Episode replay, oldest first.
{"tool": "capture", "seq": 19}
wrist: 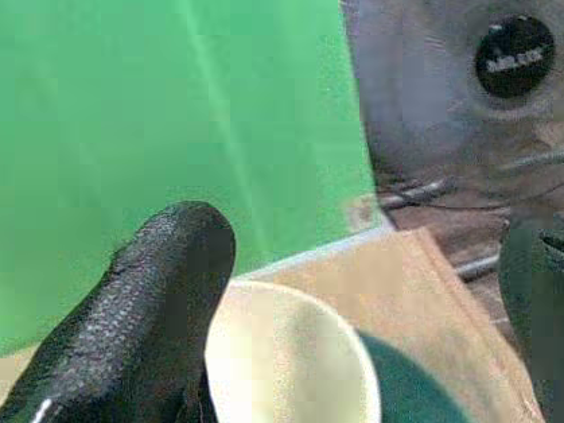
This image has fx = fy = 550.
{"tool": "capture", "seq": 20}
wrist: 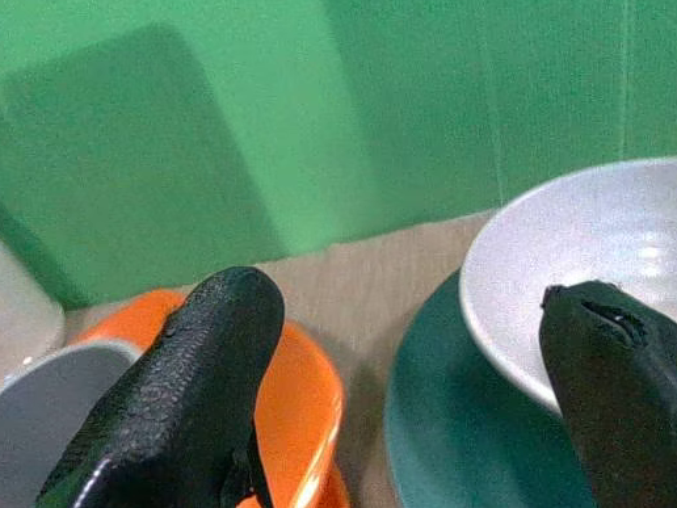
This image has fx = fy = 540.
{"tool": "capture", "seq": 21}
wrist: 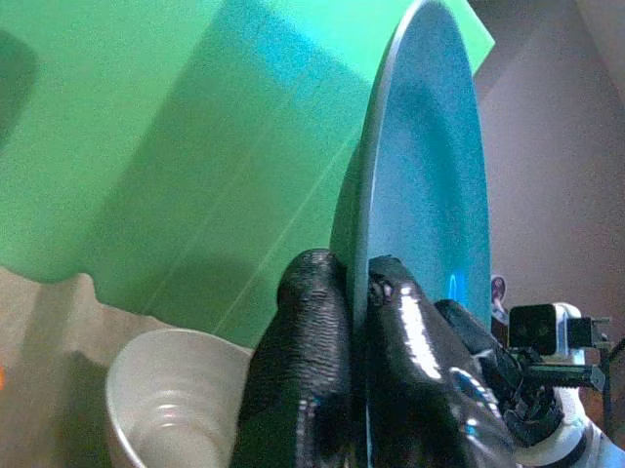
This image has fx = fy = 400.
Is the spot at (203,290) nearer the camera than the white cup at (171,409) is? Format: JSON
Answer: {"estimate": false}
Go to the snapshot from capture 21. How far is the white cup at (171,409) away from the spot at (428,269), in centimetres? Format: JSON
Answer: {"estimate_cm": 23.3}
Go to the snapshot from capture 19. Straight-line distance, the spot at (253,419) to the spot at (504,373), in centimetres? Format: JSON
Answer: {"estimate_cm": 12.0}
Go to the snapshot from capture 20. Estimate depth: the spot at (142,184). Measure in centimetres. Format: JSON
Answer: {"estimate_cm": 38.2}
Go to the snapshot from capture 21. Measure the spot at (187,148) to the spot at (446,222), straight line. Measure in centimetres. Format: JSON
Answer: {"estimate_cm": 25.8}
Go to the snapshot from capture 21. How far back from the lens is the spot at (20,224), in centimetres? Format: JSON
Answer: {"estimate_cm": 34.1}
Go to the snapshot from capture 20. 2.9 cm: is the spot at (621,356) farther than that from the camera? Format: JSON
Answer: {"estimate": true}
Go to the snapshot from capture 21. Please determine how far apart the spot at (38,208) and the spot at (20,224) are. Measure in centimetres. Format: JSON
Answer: {"estimate_cm": 2.1}
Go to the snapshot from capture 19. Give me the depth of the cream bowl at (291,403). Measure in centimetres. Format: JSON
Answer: {"estimate_cm": 23.8}
